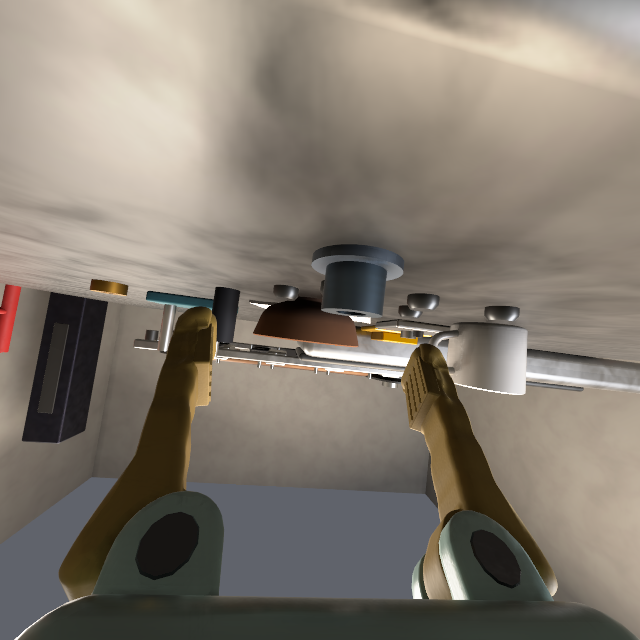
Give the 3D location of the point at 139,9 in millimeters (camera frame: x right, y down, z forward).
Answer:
(-25, -43, 35)

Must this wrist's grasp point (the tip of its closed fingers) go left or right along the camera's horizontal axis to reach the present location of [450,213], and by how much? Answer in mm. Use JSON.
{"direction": "right", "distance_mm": 42}

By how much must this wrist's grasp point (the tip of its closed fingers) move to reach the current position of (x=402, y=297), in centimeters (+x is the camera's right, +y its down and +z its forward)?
(7.3, -3.5, 8.2)

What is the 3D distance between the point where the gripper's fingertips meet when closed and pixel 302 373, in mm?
3029

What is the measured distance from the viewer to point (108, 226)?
0.127 meters

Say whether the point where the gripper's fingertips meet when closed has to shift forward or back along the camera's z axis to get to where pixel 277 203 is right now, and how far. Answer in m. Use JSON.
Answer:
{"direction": "back", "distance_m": 0.051}

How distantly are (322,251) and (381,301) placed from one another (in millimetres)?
37

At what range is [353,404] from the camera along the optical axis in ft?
10.329

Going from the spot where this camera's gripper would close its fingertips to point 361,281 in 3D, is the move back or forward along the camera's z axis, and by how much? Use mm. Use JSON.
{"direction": "back", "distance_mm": 18}

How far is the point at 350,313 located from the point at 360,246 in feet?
0.136

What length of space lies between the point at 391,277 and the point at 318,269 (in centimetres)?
4.1

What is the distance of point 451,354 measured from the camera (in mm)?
336

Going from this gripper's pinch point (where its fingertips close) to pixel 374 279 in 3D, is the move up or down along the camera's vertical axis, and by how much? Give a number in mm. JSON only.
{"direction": "up", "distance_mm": 35}

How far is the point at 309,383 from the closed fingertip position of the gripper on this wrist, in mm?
3058

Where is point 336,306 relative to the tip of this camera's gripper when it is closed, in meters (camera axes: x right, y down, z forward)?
(0.010, -0.022, -0.016)

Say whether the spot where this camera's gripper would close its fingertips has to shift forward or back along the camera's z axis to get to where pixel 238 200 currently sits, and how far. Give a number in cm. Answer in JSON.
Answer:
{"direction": "back", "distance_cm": 5.0}

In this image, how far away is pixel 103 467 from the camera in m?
2.764

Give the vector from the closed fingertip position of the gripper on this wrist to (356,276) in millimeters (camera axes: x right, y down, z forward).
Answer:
(19, -36, -18)

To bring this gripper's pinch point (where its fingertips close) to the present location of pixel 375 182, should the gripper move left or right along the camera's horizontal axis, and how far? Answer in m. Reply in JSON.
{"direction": "right", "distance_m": 0.017}

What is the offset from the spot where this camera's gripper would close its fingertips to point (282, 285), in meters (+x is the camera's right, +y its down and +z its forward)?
(-0.032, -0.046, 0.092)
